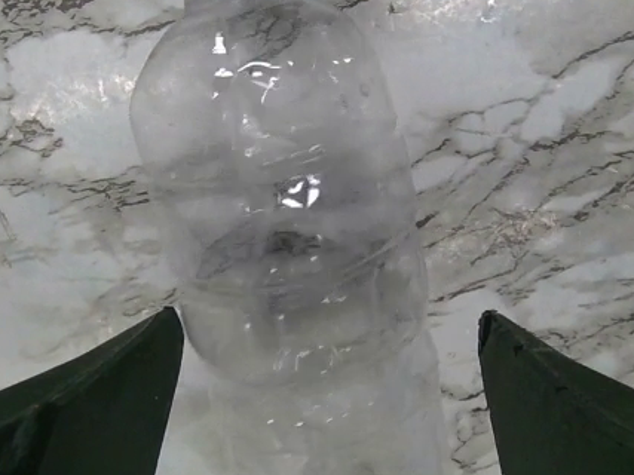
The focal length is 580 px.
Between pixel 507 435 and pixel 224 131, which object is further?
pixel 224 131

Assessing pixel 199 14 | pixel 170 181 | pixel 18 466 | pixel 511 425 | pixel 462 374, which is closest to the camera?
pixel 18 466

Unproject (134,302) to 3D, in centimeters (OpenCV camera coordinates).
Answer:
(-5.9, 2.1, 19.0)

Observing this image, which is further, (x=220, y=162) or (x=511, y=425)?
(x=220, y=162)

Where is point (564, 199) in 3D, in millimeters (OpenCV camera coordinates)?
(80, -12, 184)

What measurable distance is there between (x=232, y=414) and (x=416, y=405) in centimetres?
6.4

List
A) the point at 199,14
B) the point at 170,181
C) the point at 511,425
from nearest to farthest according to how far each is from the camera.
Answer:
the point at 511,425, the point at 199,14, the point at 170,181

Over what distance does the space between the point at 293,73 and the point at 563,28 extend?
8.3 centimetres

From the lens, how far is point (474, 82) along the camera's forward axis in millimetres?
172

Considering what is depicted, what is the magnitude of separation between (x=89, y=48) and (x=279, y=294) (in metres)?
0.09

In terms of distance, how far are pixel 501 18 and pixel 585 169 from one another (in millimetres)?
55

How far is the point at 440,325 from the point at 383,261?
0.04m

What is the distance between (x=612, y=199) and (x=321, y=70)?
104 millimetres

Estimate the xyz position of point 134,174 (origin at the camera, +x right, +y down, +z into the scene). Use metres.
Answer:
(-0.055, -0.019, 0.178)

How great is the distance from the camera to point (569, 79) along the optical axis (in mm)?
173

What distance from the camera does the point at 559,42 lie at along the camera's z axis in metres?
0.17

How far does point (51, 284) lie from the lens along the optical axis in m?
0.19

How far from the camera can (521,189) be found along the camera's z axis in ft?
0.60

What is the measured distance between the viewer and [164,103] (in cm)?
16.1

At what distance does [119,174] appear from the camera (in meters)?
0.18

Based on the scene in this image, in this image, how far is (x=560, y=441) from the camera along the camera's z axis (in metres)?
0.09

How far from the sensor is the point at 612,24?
0.552 feet

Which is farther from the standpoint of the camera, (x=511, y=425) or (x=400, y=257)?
(x=400, y=257)
